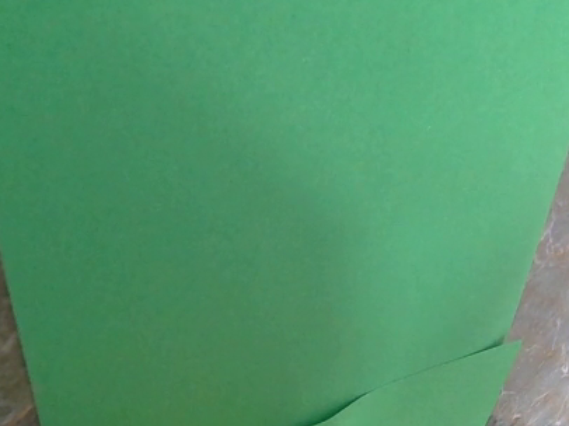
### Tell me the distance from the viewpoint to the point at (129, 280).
Close to 6.0 centimetres.

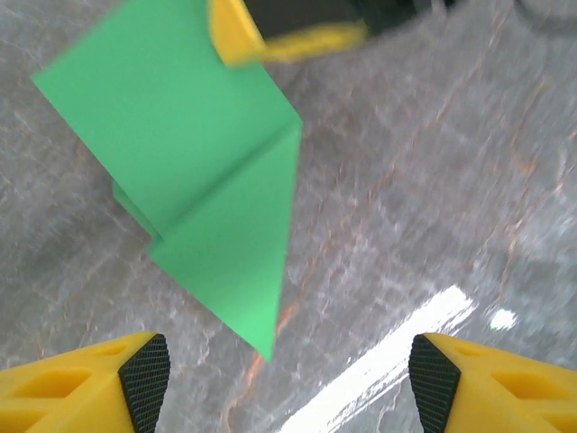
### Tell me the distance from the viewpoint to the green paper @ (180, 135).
Close to 16.3 centimetres.

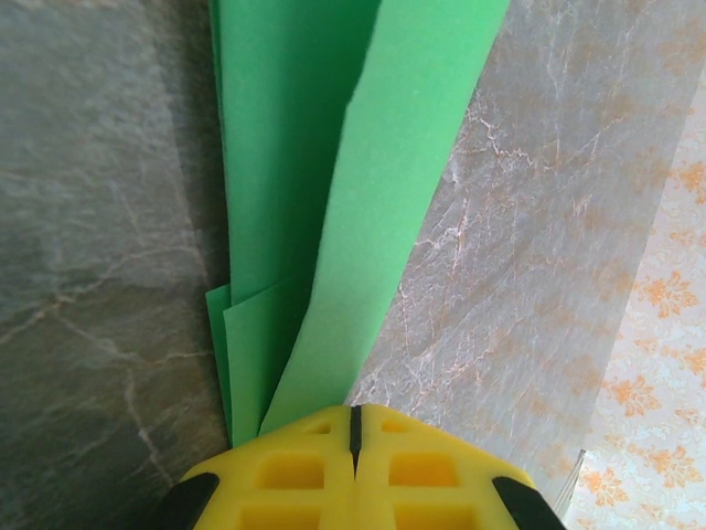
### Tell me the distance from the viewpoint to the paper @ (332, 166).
Close to 6.7 centimetres.

